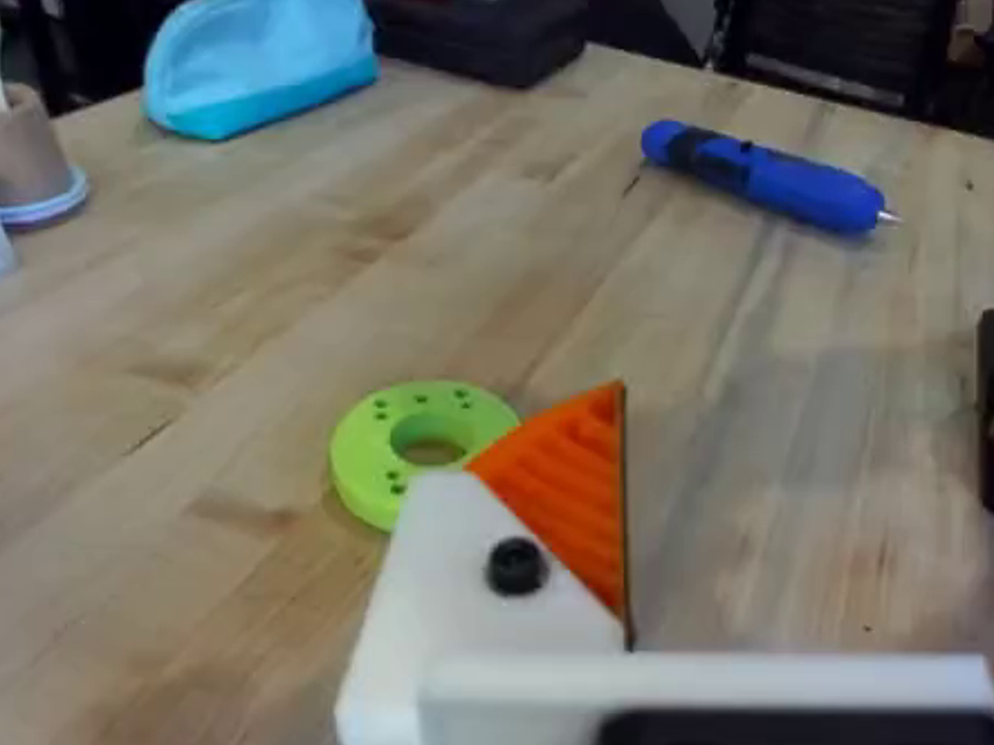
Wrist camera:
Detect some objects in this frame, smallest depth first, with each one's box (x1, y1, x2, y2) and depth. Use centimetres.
- green ring: [330, 381, 518, 532]; 35.3 cm
- blue electric screwdriver: [642, 121, 898, 238]; 61.7 cm

